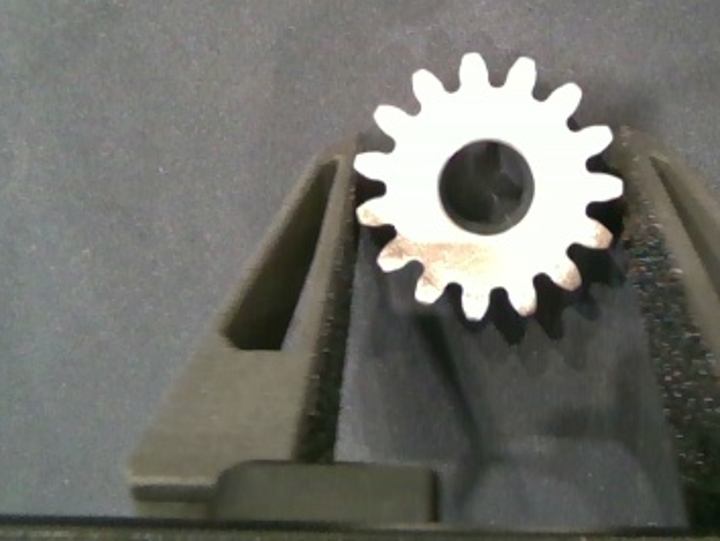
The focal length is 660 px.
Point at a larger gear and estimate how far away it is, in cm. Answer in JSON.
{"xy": [483, 257], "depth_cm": 10.4}
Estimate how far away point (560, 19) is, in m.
0.131
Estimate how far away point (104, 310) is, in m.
0.138
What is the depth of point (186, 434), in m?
0.068
